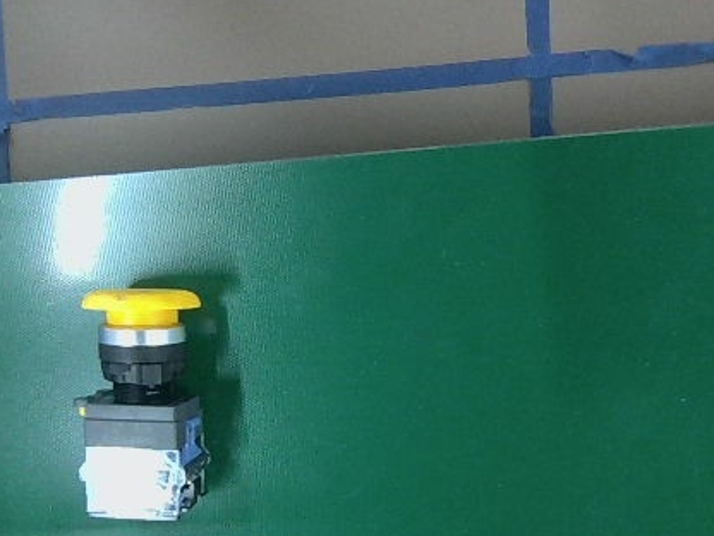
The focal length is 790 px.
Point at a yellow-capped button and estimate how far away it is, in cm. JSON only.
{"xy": [134, 306], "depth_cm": 27.4}
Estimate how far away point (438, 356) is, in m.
0.289
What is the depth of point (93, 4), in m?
0.354
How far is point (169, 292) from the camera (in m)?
0.283
